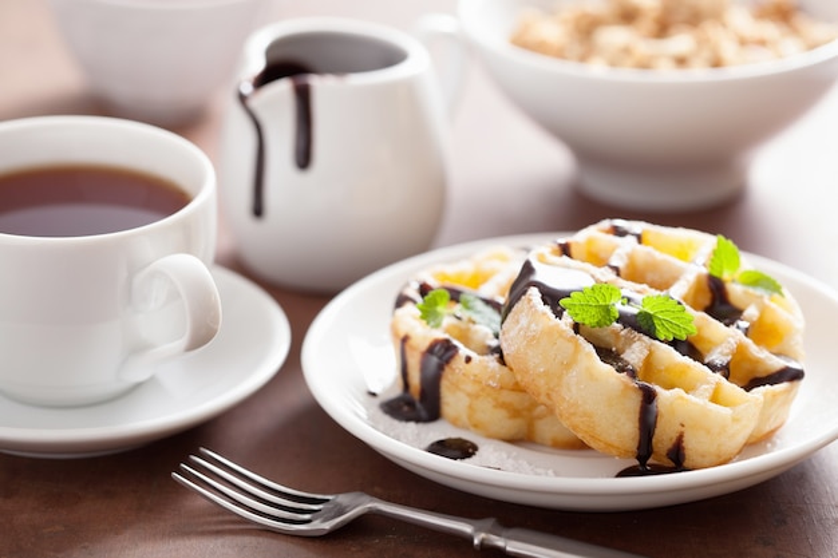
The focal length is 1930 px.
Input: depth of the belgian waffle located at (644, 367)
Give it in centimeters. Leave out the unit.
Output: 62.0
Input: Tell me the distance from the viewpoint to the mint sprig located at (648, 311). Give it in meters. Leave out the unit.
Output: 0.622
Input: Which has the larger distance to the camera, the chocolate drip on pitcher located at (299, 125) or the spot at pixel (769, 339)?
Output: chocolate drip on pitcher located at (299, 125)
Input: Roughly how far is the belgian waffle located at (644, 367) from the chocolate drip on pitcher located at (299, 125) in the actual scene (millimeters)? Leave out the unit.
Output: 199
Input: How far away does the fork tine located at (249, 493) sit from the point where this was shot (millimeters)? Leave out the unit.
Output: 631
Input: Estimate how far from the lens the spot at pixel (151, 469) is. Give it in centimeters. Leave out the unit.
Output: 65.4
